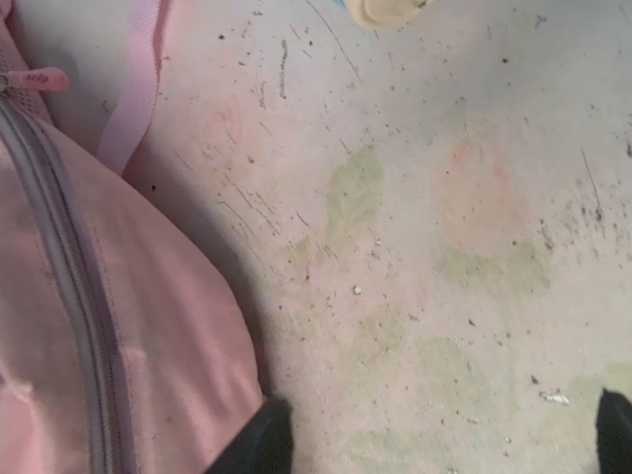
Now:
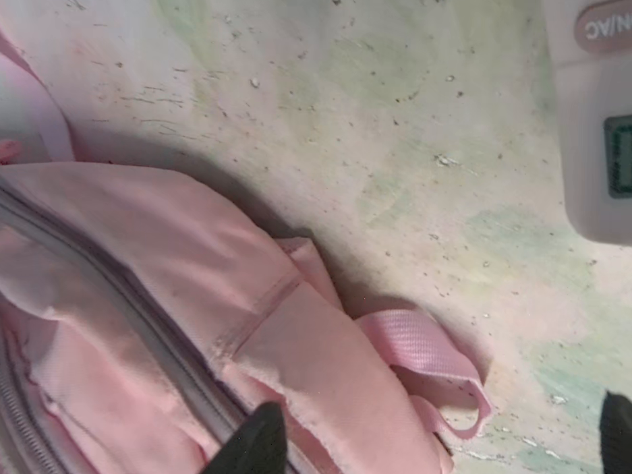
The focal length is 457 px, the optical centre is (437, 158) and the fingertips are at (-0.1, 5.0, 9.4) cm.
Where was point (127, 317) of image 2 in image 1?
[90, 427]
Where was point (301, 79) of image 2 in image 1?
[396, 327]
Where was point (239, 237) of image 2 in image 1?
[244, 391]
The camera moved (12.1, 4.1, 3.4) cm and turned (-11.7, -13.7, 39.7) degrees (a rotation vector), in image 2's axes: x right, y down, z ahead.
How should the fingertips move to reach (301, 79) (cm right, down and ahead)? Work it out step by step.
Match in image 1: (396, 327)
Lens distortion: small
Corrected for the turn = (396, 327) rotated by (11.7, 13.7, -39.7) degrees = (582, 189)
Disparity in x = 582 - 301 = 281 px
Pixels from centre = 582 - 437 = 145 px
Depth = (focal length × move right - pixels from centre × move ahead) / disparity = (457 × 12.1 - 145 × 3.4) / 281 = (5529.7 - 493) / 281 = 5036.7 / 281 = 17.9 cm
Right of the camera ≈ -5.4 cm
Down from the camera ≈ -2.9 cm
Offset = (right, down, depth) - fingertips = (-5.4, -2.9, 17.9) - (-0.1, 5.0, 9.4) = (-5.3, -7.9, 8.5) cm
Between the fingers? no
